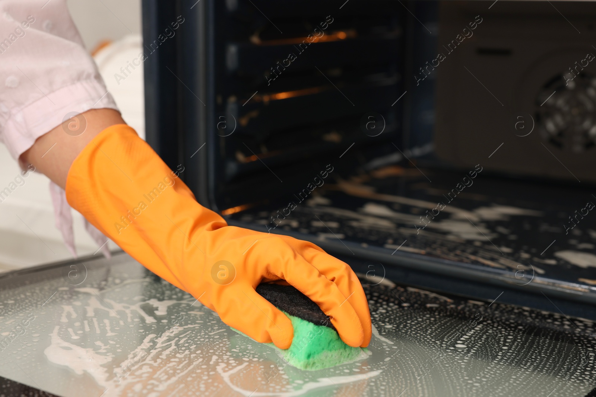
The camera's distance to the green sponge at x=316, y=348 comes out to 24.0 in.
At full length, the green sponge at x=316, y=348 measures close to 3.7 in.
